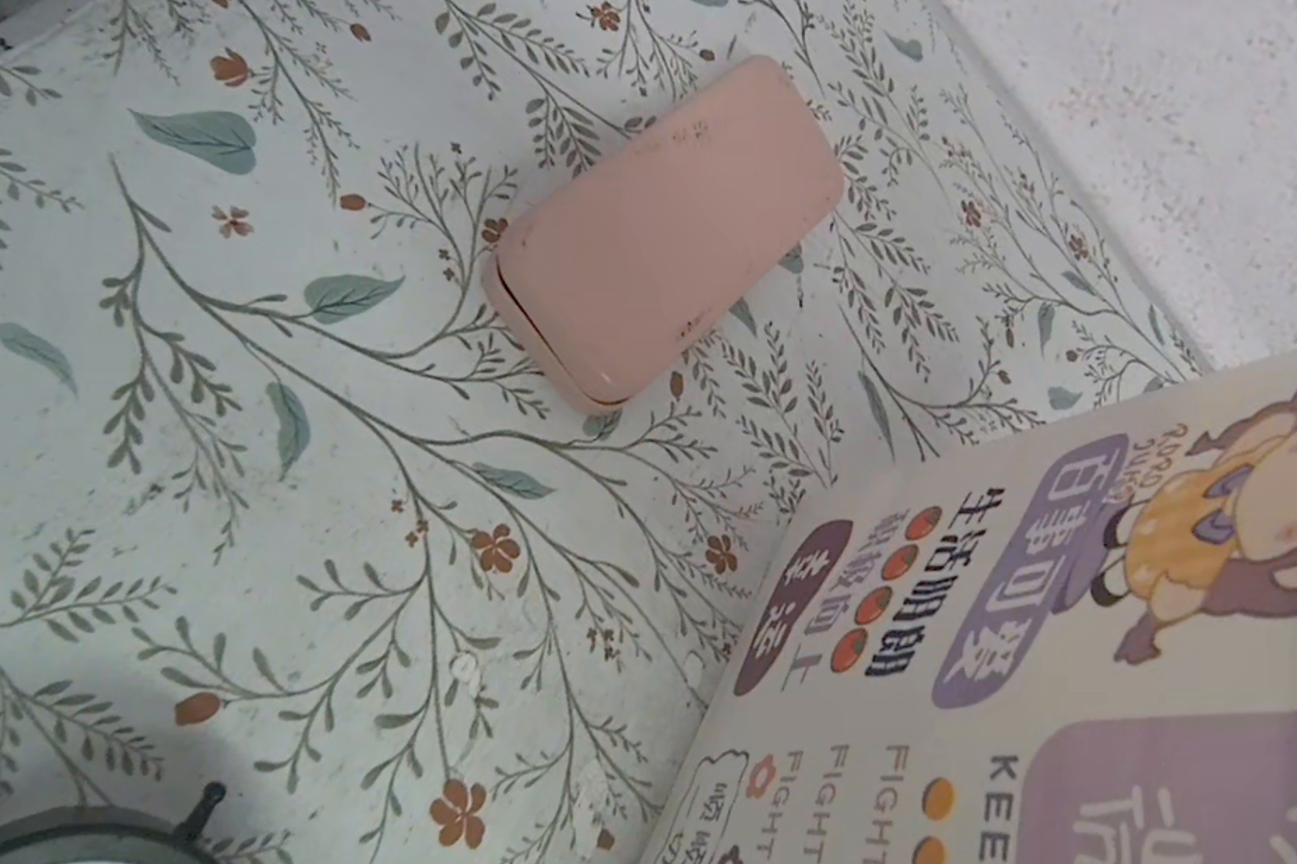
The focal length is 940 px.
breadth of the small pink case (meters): 0.07
